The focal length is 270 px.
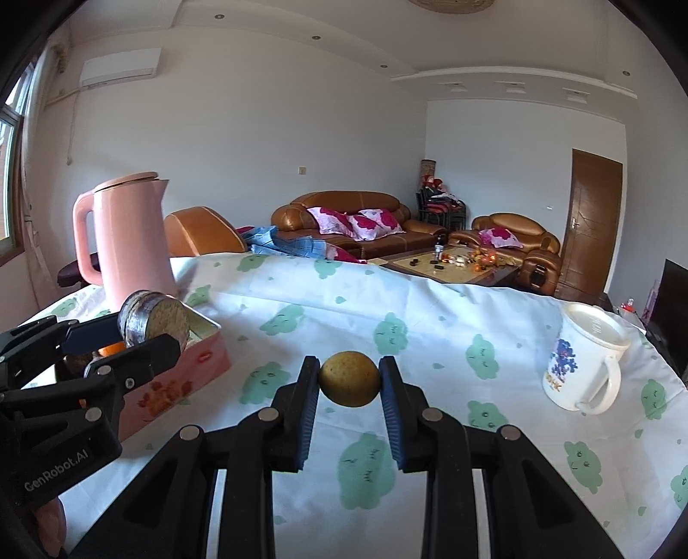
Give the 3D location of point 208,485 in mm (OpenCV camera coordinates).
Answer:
(-40, 55, 54)

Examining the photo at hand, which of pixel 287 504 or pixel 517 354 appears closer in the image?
pixel 287 504

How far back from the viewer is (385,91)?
3.067 meters

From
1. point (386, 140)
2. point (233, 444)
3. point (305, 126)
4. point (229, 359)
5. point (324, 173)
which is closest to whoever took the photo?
point (233, 444)

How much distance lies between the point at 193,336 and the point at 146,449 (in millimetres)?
175

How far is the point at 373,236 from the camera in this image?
2.641 meters

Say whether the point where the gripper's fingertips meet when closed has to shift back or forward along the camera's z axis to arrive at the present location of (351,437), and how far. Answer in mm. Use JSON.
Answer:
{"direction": "forward", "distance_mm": 63}

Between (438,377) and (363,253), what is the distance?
2150mm

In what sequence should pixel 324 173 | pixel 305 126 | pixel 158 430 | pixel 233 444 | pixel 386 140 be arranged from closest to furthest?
pixel 233 444 → pixel 158 430 → pixel 305 126 → pixel 324 173 → pixel 386 140

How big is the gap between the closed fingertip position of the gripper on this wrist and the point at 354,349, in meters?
0.182

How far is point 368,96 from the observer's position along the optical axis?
292.5 centimetres

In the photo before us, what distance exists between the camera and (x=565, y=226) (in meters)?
2.745

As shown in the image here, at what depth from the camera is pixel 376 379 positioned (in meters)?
0.108

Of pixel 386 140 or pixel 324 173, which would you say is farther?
pixel 386 140

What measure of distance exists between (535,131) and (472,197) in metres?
1.607

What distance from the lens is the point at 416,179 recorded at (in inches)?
159.82

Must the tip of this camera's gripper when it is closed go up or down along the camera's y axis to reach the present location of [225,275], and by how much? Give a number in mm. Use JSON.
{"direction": "up", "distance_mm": 72}

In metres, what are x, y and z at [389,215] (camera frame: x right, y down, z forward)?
(0.513, -0.985, 3.092)

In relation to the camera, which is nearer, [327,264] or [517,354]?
[517,354]

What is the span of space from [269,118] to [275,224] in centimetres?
118.6

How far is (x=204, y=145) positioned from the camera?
1.905 metres

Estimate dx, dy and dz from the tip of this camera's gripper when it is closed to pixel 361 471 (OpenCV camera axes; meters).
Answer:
(0.009, 0.092, 0.033)

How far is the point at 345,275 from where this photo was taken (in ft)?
1.255

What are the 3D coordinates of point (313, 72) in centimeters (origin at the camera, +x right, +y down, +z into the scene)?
(-40.2, -267.9, 228.3)

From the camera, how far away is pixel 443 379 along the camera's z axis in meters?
0.260

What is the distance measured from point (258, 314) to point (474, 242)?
10.556 ft

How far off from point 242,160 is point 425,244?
2.253 meters
